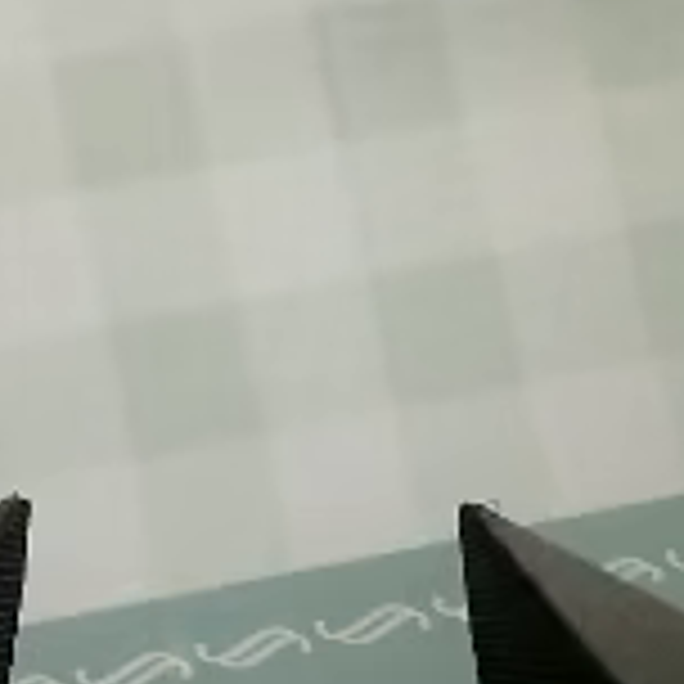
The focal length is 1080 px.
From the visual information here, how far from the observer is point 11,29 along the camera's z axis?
1.014 ft

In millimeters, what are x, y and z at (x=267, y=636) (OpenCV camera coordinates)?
(-21, 84, 305)

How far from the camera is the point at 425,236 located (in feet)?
1.046

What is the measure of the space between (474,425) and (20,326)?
13.4 cm

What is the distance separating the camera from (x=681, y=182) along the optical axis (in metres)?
0.328

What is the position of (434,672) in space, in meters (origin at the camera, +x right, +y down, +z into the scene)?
(0.026, 0.094, 0.308)

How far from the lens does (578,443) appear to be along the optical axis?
0.319 meters

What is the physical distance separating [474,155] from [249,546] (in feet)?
0.431

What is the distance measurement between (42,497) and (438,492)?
114 mm

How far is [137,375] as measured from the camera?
0.307m

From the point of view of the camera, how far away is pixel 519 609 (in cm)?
10.1

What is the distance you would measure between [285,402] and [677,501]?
117mm

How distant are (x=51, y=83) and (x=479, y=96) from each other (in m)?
0.125

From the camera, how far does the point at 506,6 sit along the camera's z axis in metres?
0.324

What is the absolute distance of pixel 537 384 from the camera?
319 millimetres

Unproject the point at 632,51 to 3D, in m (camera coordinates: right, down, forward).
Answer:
(0.085, -0.085, 0.328)

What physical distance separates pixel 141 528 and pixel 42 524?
0.028m

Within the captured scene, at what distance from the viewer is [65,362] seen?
306mm
